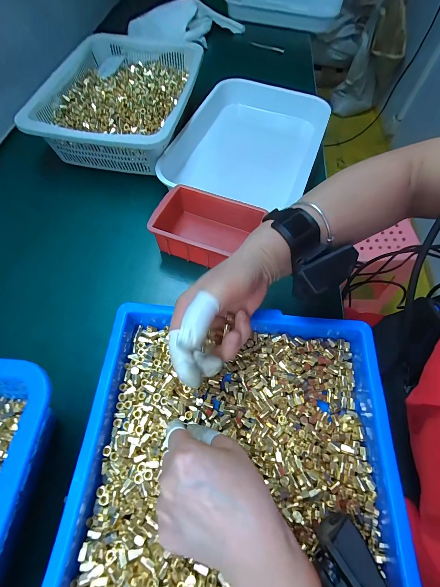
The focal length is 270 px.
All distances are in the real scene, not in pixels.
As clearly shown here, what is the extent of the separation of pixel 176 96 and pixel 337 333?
473 millimetres

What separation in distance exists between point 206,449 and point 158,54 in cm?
69.2

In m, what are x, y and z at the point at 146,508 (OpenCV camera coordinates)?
(-0.067, 0.195, 0.241)

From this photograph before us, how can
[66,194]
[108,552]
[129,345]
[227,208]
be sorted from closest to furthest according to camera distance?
1. [108,552]
2. [129,345]
3. [227,208]
4. [66,194]

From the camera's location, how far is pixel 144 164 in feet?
1.46

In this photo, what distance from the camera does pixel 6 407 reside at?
0.25 meters

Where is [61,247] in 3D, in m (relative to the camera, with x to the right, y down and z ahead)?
(-0.272, -0.079, 0.459)

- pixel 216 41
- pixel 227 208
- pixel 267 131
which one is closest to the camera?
pixel 227 208

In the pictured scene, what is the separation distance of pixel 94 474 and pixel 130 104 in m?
0.51

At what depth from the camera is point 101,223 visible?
469 mm

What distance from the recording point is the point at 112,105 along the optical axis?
16.92 inches

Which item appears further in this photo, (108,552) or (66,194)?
(66,194)

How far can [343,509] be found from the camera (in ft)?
0.80

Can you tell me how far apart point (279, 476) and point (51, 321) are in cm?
43.3

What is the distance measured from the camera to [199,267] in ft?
1.27

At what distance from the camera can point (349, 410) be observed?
294 mm

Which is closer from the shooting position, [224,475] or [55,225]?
[224,475]

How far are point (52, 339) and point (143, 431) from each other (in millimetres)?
302

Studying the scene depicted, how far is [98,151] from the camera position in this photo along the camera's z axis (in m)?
0.43

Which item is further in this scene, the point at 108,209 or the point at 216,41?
the point at 216,41

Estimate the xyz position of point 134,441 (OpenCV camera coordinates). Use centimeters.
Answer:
(-8.6, 14.8, 26.8)

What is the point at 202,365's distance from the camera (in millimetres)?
223

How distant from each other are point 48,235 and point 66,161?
134 mm
